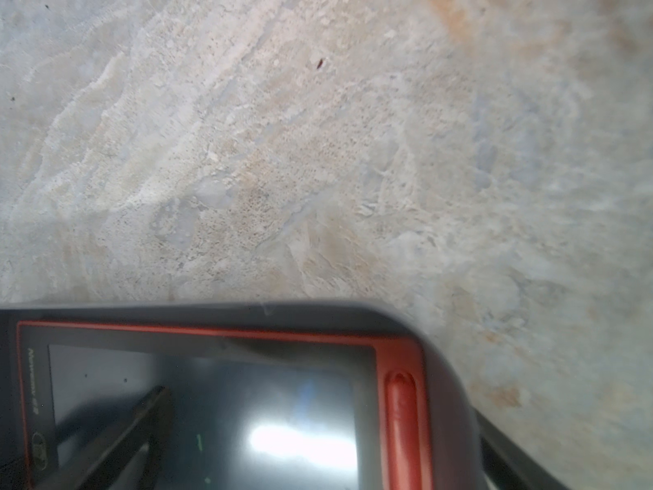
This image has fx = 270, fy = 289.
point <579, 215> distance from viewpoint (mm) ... 90
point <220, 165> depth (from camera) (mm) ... 120
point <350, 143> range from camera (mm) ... 106
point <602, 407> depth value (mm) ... 90
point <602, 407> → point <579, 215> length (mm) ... 54
